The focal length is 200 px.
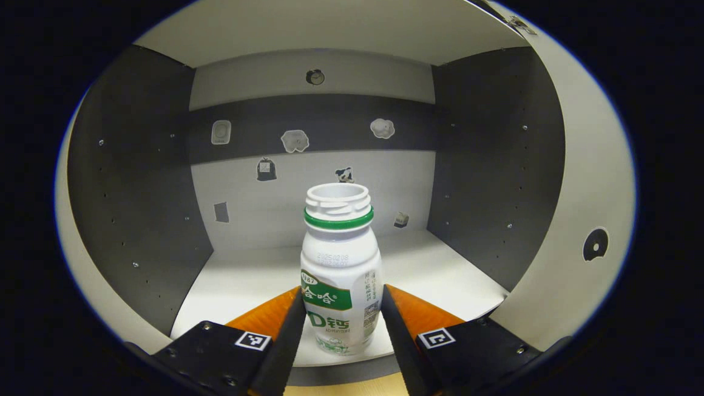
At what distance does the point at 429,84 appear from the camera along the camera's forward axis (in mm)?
339

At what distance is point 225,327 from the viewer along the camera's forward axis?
0.198 ft

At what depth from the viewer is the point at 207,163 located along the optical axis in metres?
0.279

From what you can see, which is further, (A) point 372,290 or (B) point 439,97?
(B) point 439,97

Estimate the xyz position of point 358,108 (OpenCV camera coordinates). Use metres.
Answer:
(0.013, -0.189, 0.326)

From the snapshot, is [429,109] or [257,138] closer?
[257,138]

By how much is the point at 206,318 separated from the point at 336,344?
19.3 centimetres

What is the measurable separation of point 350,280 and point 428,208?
1.287 feet

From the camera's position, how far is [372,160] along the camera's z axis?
365mm

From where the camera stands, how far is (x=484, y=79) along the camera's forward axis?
0.667 ft

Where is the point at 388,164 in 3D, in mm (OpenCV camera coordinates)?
(72, -76, 376)

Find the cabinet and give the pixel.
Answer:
(138, 178)

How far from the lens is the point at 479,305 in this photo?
0.630 feet

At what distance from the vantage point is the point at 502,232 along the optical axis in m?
0.228

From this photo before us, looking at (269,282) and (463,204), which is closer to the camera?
(269,282)

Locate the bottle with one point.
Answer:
(339,276)

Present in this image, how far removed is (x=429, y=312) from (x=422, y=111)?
0.404m

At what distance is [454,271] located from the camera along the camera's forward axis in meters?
0.281

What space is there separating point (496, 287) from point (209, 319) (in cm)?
43.1
